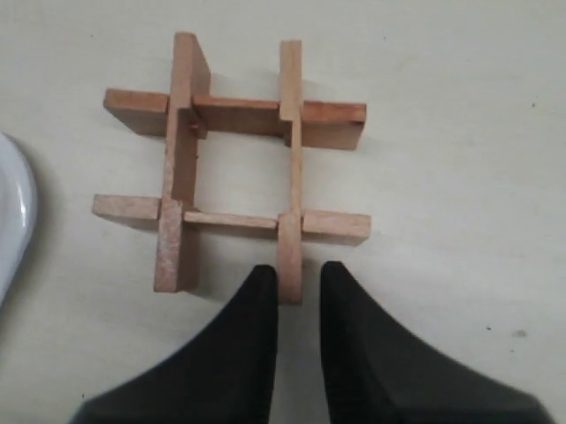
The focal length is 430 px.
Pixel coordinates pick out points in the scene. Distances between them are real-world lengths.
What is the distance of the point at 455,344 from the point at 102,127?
132 millimetres

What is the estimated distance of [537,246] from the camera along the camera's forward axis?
0.137 meters

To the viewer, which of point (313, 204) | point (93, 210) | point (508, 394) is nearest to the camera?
point (508, 394)

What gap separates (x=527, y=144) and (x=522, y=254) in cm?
3.6

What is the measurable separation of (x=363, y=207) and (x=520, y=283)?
0.172ft

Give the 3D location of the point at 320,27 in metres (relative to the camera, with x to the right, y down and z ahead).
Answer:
(0.014, -0.058, 0.154)

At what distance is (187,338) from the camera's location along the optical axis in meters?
0.133

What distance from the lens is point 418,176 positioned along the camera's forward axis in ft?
0.465

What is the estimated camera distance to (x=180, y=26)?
0.155 metres

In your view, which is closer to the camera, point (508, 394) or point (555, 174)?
point (508, 394)

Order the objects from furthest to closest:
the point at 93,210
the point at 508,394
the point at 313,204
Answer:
the point at 313,204 > the point at 93,210 > the point at 508,394

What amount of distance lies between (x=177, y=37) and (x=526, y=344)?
0.137 meters

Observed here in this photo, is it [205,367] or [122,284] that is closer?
[205,367]

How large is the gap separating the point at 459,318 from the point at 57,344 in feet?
0.401

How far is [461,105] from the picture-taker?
5.77 inches

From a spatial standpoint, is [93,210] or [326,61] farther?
[326,61]

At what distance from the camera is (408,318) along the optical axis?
0.133 meters

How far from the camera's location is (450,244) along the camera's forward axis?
0.450 feet

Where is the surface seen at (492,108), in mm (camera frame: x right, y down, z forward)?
(70, -29, 146)

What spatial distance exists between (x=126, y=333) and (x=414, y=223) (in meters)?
0.096

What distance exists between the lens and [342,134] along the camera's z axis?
13.2 cm

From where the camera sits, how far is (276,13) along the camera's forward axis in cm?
15.5

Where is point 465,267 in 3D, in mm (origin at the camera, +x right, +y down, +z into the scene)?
(57, 23, 136)
